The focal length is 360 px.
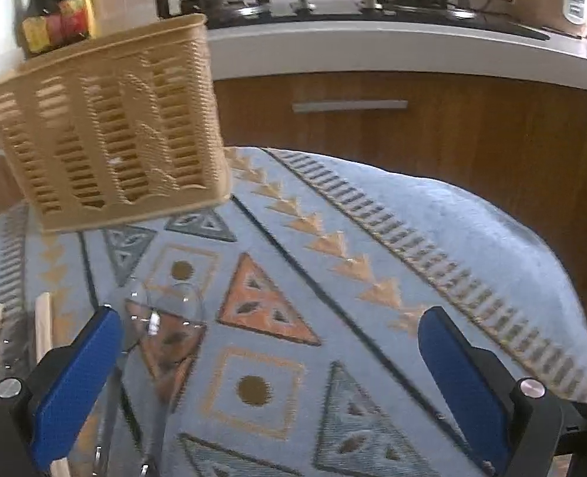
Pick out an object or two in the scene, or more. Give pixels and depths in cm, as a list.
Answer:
- tan woven utensil basket [112, 137]: 22.7 cm
- patterned blue cloth [394, 302]: 21.0 cm

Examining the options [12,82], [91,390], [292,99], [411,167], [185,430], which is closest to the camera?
[91,390]

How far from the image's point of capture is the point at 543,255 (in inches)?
9.25

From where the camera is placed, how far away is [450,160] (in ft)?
1.575

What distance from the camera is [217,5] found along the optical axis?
54.3cm

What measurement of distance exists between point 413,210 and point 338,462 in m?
0.190

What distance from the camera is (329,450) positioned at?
0.148m

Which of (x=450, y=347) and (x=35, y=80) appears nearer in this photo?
(x=450, y=347)

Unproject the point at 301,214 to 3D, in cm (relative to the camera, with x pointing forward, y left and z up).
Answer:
(27.4, -0.6, 1.8)

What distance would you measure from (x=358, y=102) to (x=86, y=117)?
1.023ft

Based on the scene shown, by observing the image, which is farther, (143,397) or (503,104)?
(503,104)

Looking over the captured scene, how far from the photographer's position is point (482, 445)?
0.067 m

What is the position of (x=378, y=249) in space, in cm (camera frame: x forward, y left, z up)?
(24.2, -5.8, -0.8)

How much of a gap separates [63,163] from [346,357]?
24.1cm

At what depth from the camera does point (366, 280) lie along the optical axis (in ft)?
0.736

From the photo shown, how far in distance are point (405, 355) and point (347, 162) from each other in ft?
0.633

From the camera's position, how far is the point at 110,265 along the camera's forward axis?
0.795ft

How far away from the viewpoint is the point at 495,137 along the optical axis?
0.455 m
